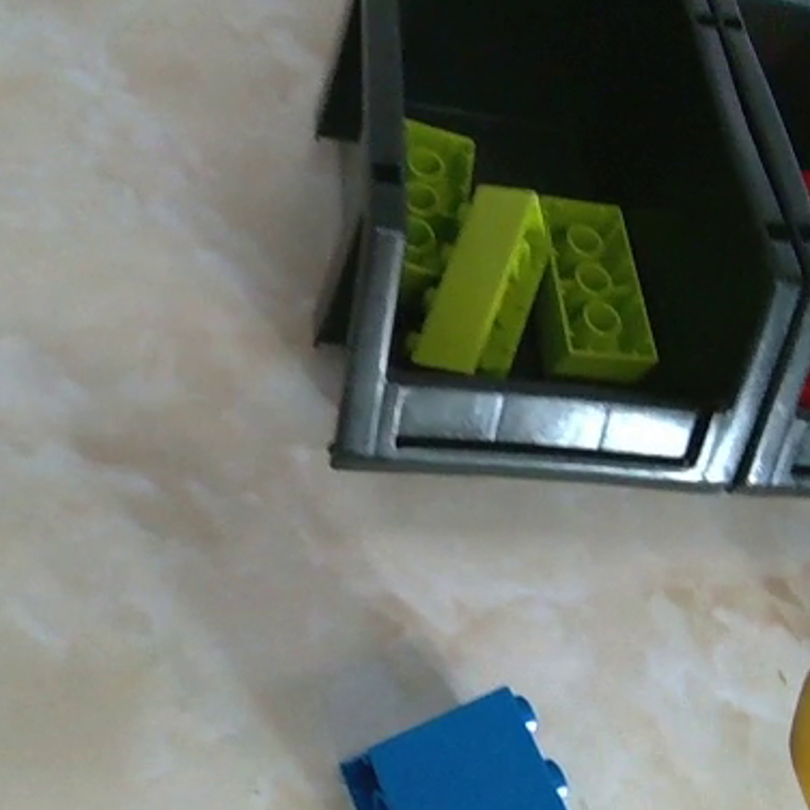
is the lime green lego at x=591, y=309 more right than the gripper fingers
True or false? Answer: true
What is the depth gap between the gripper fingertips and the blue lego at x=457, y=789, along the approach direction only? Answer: 62 mm.
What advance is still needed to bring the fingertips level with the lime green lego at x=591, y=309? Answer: That'd be 194 mm.
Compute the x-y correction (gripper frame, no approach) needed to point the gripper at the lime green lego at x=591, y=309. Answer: Shift 72 mm to the right and 26 mm down.
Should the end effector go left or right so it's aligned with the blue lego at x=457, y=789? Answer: For the blue lego at x=457, y=789, it's right.
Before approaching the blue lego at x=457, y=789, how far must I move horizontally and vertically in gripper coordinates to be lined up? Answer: To center the blue lego at x=457, y=789 on the tool axis, the gripper moves 20 mm to the right and 91 mm down.
